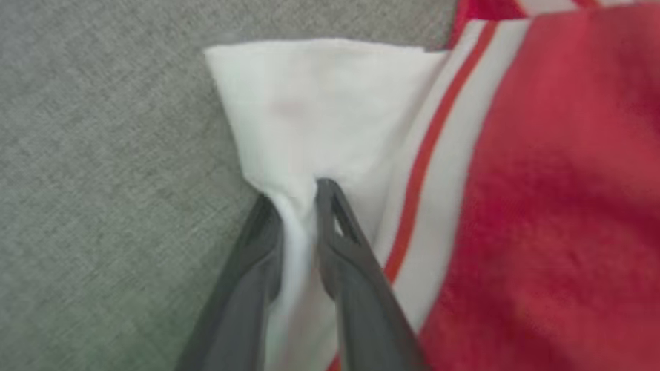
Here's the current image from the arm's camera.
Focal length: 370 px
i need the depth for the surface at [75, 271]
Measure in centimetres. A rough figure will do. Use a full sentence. The surface at [75, 271] is at a depth of 8 centimetres.
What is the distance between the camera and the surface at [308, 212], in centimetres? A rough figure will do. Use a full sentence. The surface at [308, 212] is at a depth of 9 centimetres.
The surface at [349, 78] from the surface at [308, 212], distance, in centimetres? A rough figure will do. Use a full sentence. The straight-line distance between the surface at [349, 78] and the surface at [308, 212] is 4 centimetres.
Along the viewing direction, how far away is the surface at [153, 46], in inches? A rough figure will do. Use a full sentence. Along the camera's viewing axis, the surface at [153, 46] is 3 inches out.
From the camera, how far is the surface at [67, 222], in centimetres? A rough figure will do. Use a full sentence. The surface at [67, 222] is at a depth of 8 centimetres.
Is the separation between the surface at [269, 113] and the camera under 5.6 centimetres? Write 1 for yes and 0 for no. 0
